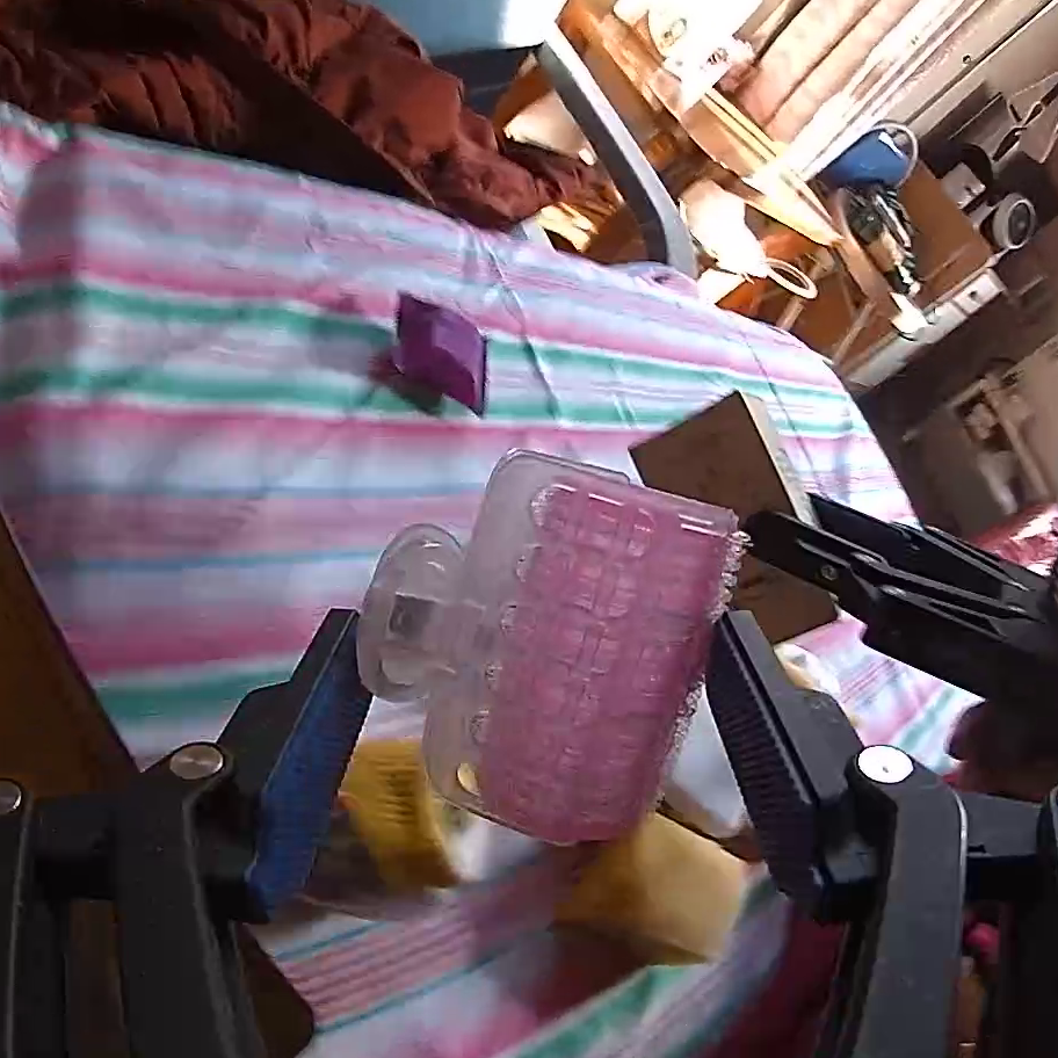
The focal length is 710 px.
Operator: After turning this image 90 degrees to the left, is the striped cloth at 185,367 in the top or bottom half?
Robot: bottom
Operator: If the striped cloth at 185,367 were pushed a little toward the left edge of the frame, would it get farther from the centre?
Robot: yes
